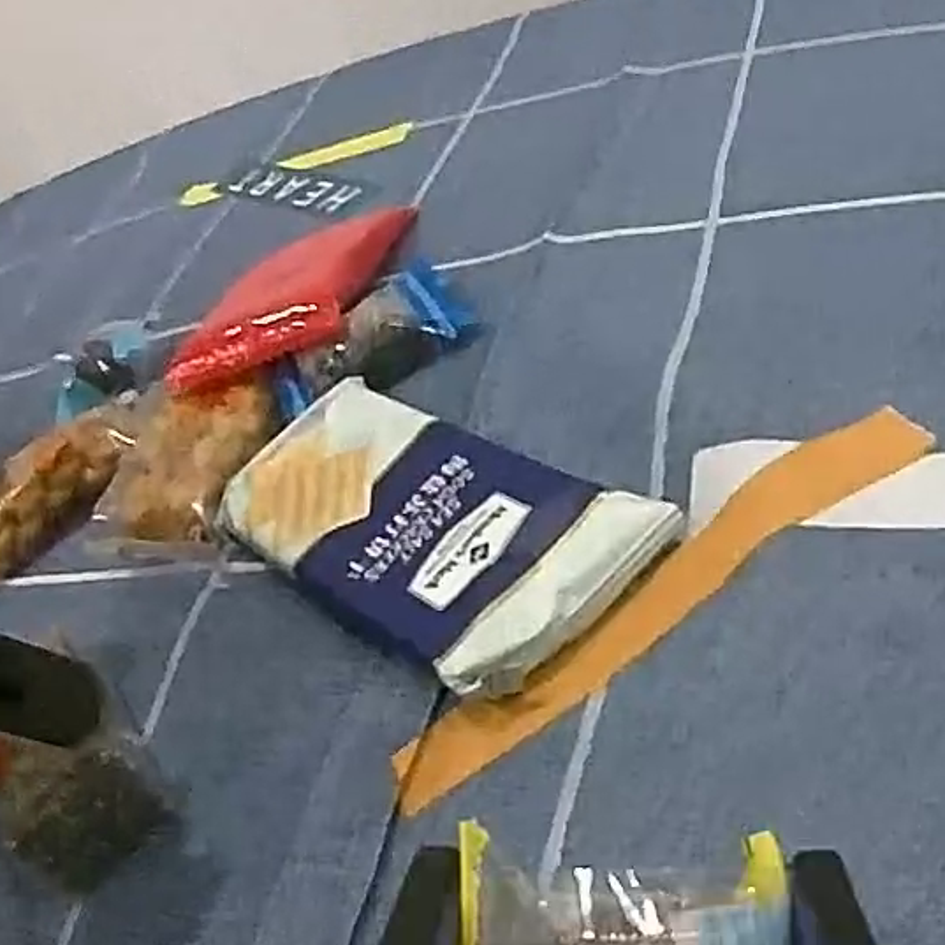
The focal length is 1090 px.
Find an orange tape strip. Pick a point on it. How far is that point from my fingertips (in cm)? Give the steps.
Where the fingertips would meet: pixel (632, 890), depth ≈ 12.9 cm
Orange tape strip: pixel (871, 449), depth ≈ 23.4 cm
Forward = object depth - fingertip depth = 23.4 - 12.9 = 10.5 cm
Right of the fingertips ≈ 5.4 cm
Down from the fingertips ≈ -6.8 cm
Straight-line distance = sqrt(forward^2 + right^2 + down^2) = sqrt(10.5^2 + 5.4^2 + (-6.8)^2) = 13.6 cm
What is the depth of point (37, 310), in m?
0.48
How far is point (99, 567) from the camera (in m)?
0.31
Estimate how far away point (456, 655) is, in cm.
21.5
